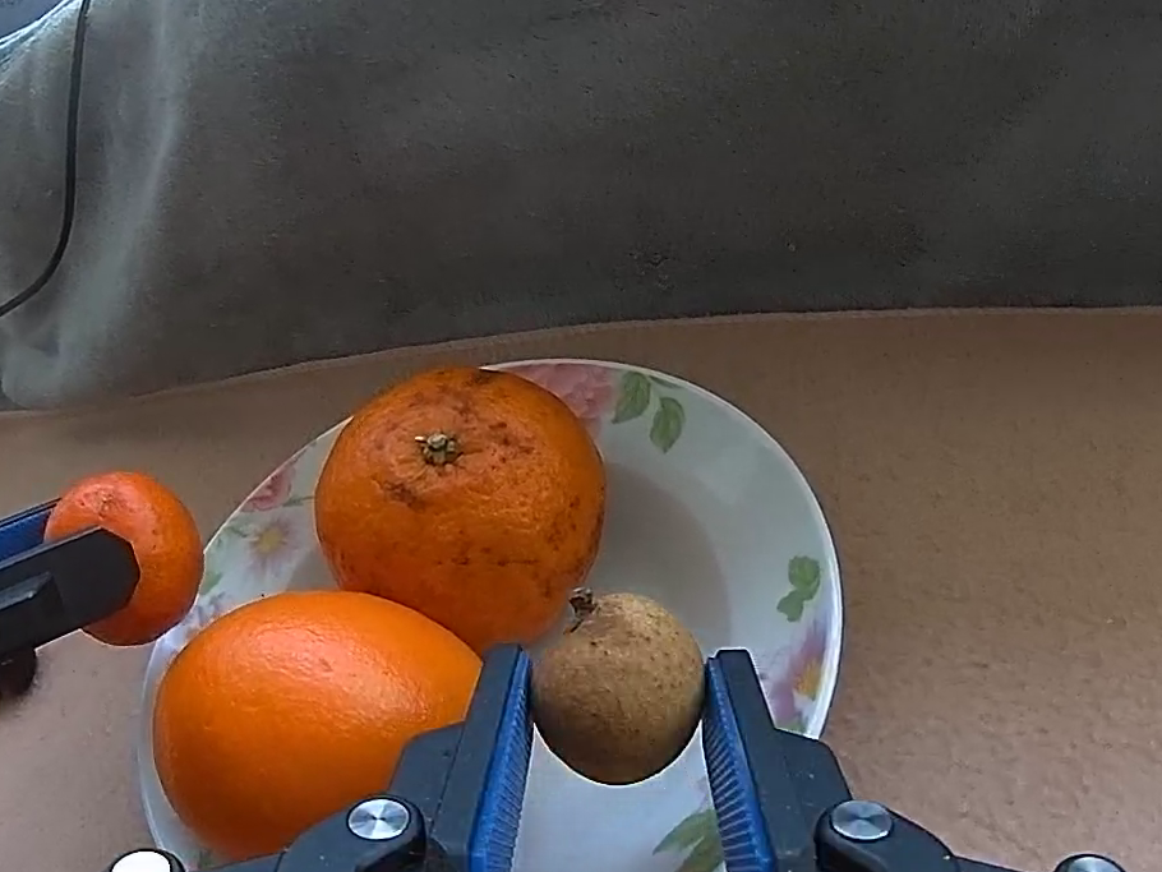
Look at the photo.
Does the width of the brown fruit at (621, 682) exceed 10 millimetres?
Yes.

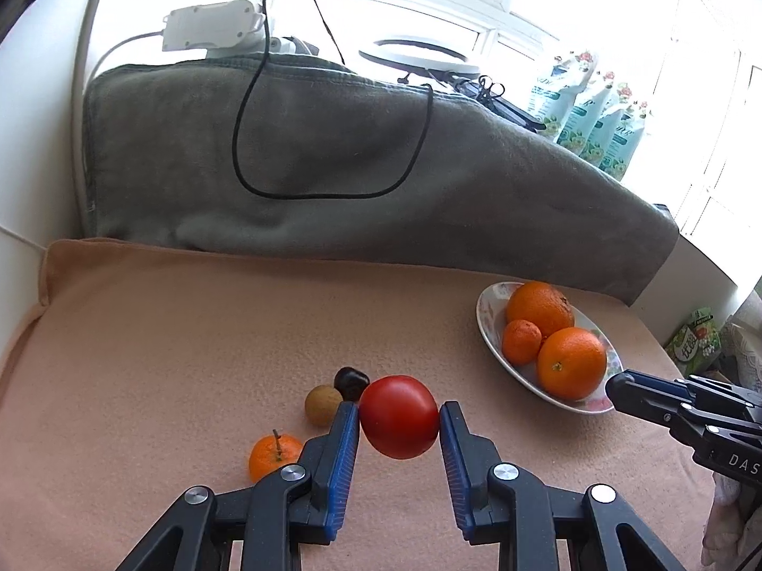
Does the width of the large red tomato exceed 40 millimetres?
No.

